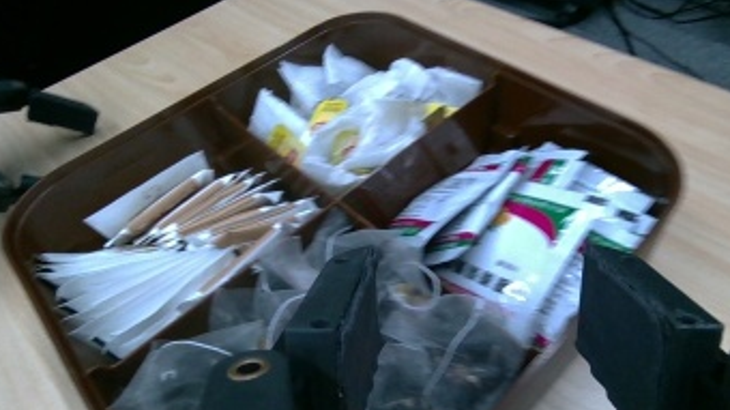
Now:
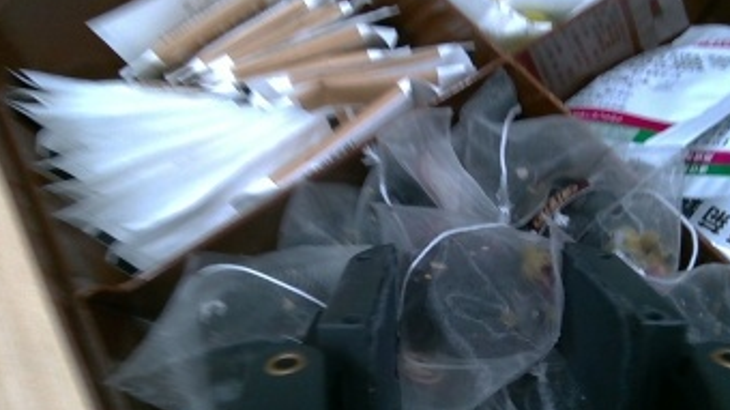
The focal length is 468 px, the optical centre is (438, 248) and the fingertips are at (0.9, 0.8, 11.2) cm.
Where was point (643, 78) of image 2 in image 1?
[435, 195]
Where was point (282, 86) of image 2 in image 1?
[205, 237]
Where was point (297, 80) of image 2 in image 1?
[214, 232]
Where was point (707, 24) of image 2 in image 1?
[489, 152]
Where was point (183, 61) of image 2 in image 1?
[146, 230]
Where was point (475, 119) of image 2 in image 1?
[320, 238]
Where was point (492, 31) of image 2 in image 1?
[335, 185]
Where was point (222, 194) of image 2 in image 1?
[170, 305]
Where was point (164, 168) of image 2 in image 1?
[133, 297]
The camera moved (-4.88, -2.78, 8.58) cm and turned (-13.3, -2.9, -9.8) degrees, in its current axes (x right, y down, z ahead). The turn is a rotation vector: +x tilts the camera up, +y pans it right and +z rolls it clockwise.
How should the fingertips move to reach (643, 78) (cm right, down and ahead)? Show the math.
Same point in image 1: (435, 195)
Lens distortion: small
With the camera's turn undone = (435, 195) rotated by (13.3, 2.9, 9.8) degrees = (478, 83)
Parallax in x = 478 - 643 = -165 px
Pixels from centre = 478 - 438 = 40 px
Depth = (focal length * move right - pixels from centre * move ahead) / parallax = (468 * (-4.88) - 40 * 8.58) / (-165) = (-2283.84 - 343.2) / (-165) = -2627.04 / (-165) = 15.9 cm
Right of the camera = (x - centre x) * depth / focal length = (643 - 438) * 15.9 / 468 = 7.0 cm
Down from the camera = (y - centre y) * depth / focal length = (78 - 248) * 15.9 / 468 = -5.8 cm
From the fingertips = (right, down, depth) - fingertips = (7.0, -5.8, 15.9) - (0.9, 0.8, 11.2) = (6.1, -6.6, 4.7) cm
Would closing now pinch that exact spot? no
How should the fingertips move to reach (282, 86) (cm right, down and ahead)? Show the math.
Same point in image 1: (205, 237)
Lens distortion: small
With the camera's turn undone = (205, 237) rotated by (13.3, 2.9, 9.8) degrees = (239, 89)
Parallax in x = 239 - 282 = -43 px
Pixels from centre = 239 - 438 = -199 px
Depth = (focal length * move right - pixels from centre * move ahead) / parallax = (468 * (-4.88) - (-199) * 8.58) / (-43) = (-2283.84 - (-1707.42)) / (-43) = -576.42 / (-43) = 13.4 cm
Right of the camera = (x - centre x) * depth / focal length = (282 - 438) * 13.4 / 468 = -4.5 cm
Down from the camera = (y - centre y) * depth / focal length = (86 - 248) * 13.4 / 468 = -4.6 cm
From the fingertips = (right, down, depth) - fingertips = (-4.5, -4.6, 13.4) - (0.9, 0.8, 11.2) = (-5.4, -5.4, 2.2) cm
Would closing now pinch that exact spot? no
